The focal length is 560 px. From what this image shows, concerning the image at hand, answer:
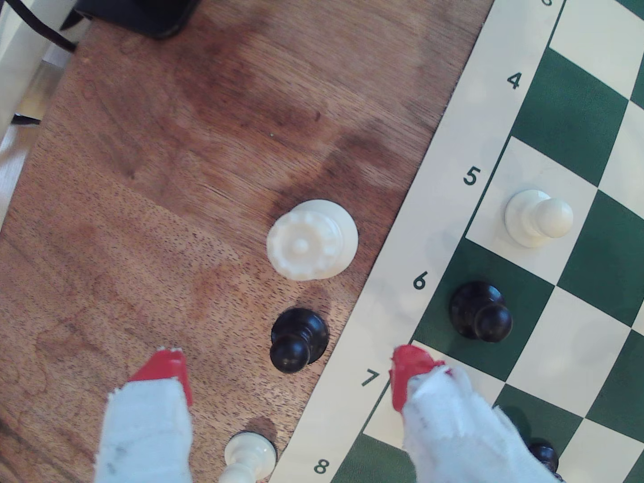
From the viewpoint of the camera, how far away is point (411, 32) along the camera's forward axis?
0.557 feet

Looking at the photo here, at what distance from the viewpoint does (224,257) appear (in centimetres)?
18.0

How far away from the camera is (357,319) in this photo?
17.6 centimetres

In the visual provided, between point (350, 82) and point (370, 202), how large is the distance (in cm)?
4.0

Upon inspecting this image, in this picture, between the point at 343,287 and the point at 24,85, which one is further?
the point at 24,85

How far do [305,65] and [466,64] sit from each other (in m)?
0.053

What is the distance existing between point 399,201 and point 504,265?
40mm

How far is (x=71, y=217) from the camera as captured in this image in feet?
0.606

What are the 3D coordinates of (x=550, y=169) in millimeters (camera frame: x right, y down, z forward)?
(75, -24, 168)

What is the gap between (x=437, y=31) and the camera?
0.555 ft

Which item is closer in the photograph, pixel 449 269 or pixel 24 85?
pixel 449 269

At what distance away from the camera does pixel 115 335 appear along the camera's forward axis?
0.186m

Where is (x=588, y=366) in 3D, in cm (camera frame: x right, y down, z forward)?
(9.3, 4.4, 17.1)

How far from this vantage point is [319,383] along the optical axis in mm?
178

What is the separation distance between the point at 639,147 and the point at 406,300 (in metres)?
0.101

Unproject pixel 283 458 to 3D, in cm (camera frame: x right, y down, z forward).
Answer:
(-1.4, 7.6, 18.1)

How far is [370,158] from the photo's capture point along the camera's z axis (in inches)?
6.85

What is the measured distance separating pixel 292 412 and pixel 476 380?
0.207 ft

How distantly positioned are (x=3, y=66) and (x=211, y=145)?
4.81 inches

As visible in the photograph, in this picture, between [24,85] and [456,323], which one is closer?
[456,323]

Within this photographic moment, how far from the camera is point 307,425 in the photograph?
0.590 feet
